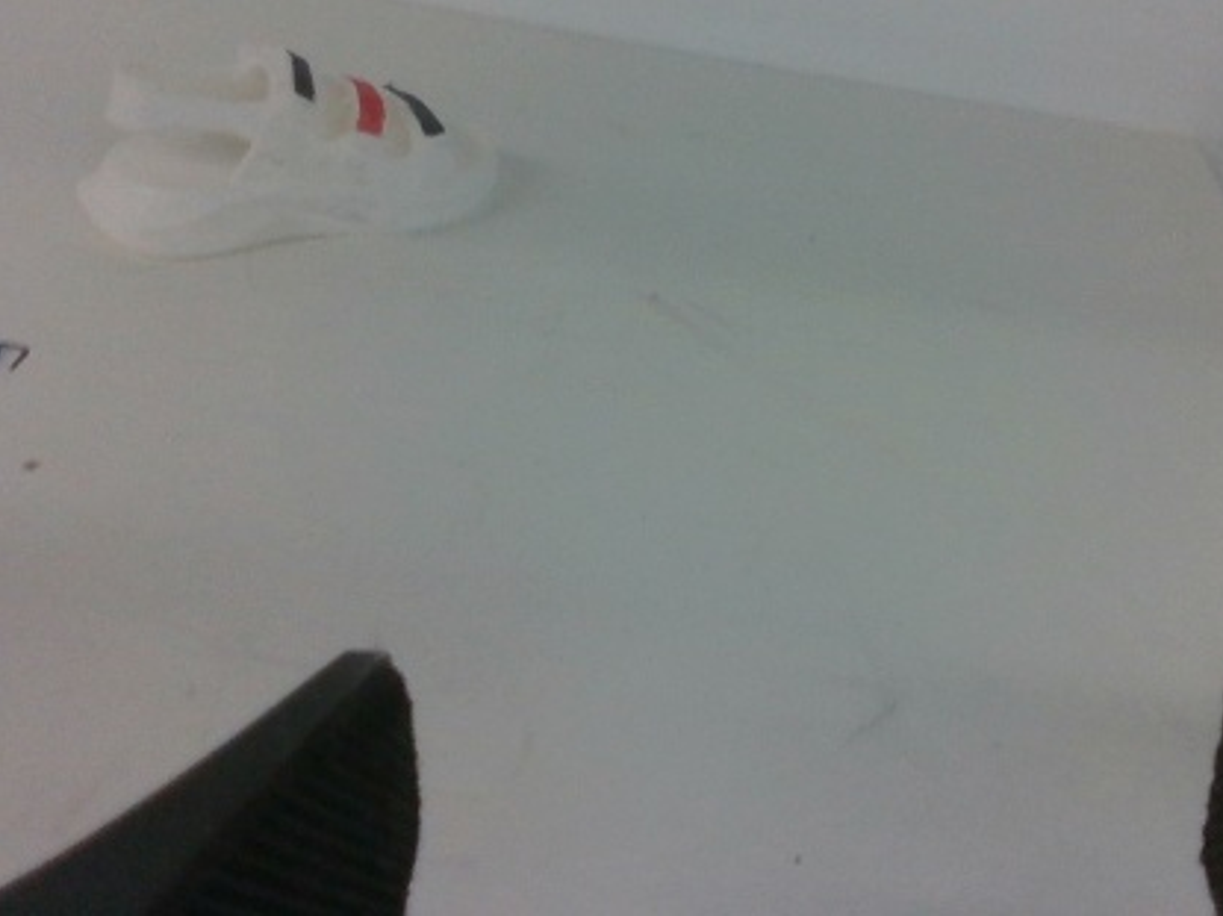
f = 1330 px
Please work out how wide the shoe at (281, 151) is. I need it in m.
0.061 metres
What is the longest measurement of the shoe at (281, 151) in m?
0.107 metres
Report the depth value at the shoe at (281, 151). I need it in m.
0.409 metres
